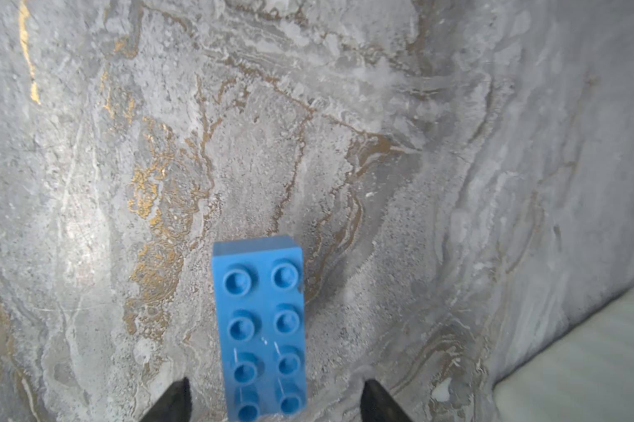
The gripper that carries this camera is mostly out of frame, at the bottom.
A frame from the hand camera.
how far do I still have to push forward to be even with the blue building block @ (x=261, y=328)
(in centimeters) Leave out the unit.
1.4

